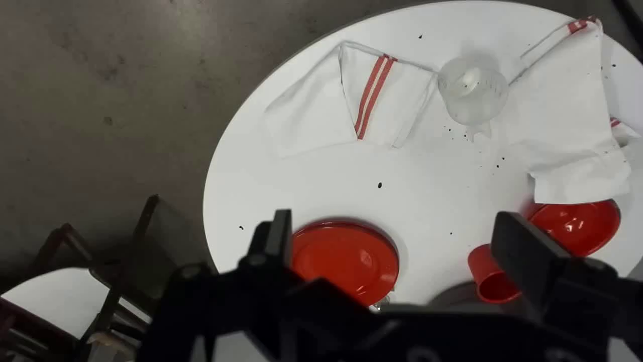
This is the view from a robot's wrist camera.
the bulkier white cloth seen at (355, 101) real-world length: 26.2 cm
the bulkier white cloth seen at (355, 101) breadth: 16.4 cm
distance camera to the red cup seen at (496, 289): 72.9 cm
